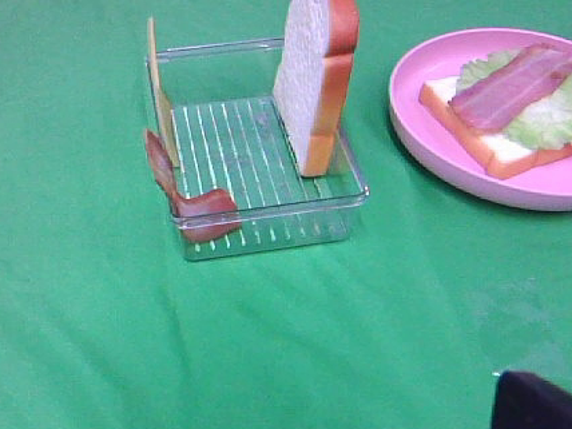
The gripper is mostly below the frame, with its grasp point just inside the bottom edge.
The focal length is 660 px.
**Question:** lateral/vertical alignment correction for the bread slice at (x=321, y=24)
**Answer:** The offset is 2.6in to the right and 2.2in up.

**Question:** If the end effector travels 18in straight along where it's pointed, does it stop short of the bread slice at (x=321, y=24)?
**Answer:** No.

